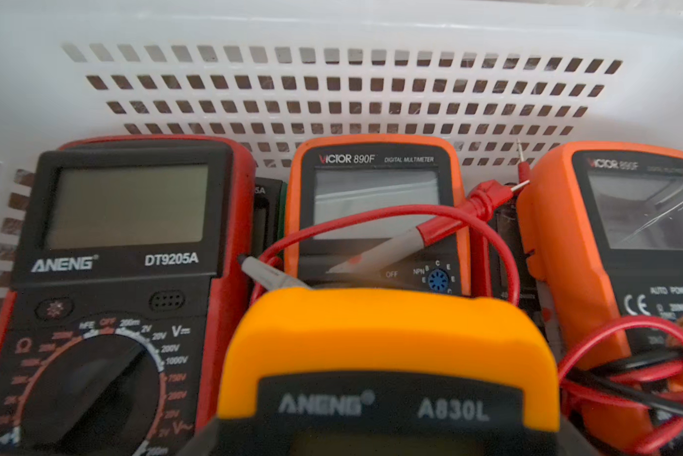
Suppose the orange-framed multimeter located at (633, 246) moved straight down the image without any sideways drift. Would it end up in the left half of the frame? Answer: No.
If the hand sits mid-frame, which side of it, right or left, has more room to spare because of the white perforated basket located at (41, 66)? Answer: Right.
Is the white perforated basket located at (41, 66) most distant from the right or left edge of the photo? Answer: Right.
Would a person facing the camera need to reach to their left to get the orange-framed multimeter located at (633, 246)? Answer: Yes.
